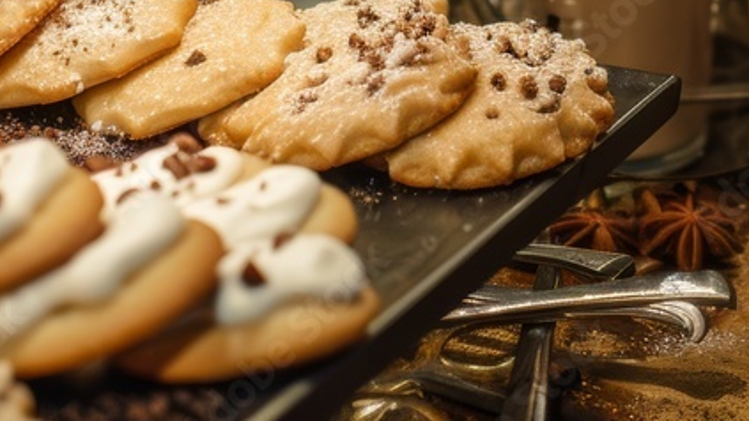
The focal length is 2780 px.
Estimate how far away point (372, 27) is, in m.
0.833
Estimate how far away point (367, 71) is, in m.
0.806
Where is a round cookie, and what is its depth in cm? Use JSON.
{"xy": [100, 294], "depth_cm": 68.2}
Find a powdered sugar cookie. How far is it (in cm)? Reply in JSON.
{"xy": [353, 84], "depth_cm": 80.2}
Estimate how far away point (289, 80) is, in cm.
81.5
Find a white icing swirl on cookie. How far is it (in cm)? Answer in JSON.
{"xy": [80, 273], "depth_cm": 68.3}
